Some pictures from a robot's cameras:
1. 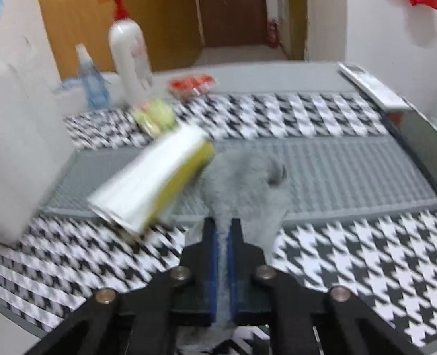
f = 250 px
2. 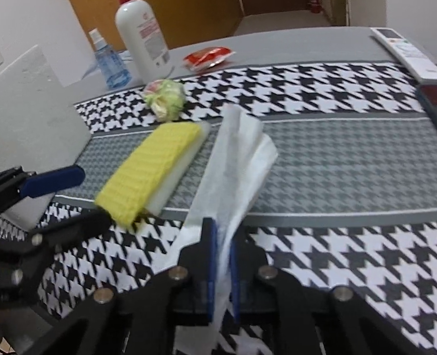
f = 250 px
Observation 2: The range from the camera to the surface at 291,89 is twenty-six centimetres.
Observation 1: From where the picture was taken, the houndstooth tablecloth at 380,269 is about fourteen centimetres away.
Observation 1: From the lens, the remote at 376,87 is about thirty-two centimetres away.
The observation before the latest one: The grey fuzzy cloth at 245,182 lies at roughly thirteen centimetres from the camera.
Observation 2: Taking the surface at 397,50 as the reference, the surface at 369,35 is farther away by eight centimetres.
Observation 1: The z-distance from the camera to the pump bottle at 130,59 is thirty-three centimetres.
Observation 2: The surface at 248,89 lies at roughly twenty-nine centimetres from the camera.
